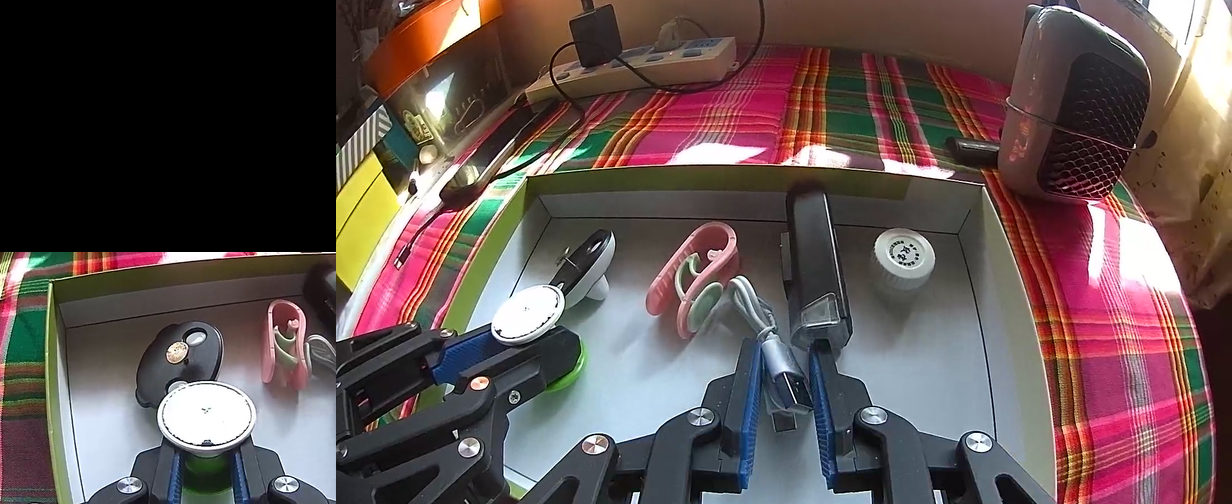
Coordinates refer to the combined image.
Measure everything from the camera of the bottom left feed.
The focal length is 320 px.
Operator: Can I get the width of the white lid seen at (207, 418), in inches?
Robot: Close to 1.3 in.
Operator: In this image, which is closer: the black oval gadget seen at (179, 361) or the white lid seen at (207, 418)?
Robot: The white lid, I think.
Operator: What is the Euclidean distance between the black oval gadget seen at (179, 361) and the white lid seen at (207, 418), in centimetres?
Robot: Close to 3.7 cm.
